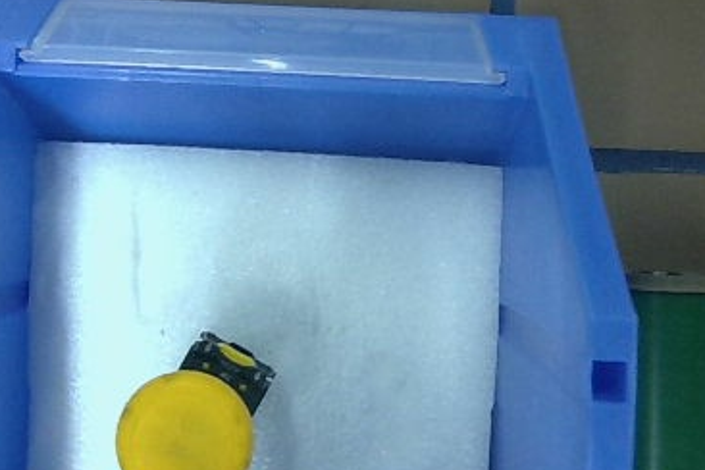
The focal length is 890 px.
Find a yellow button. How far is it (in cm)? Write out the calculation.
Location: (185, 428)
Edge pixels: (116, 440), (251, 440)
Size in the image = 251 − 116 = 135 px
Real size ≈ 3.8 cm
Distance from the camera = focal length × real size / size in the image = 890 × 3.8 / 135 = 25.1 cm
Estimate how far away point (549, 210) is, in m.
0.262
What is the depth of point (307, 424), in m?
0.328
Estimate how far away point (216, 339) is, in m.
0.310
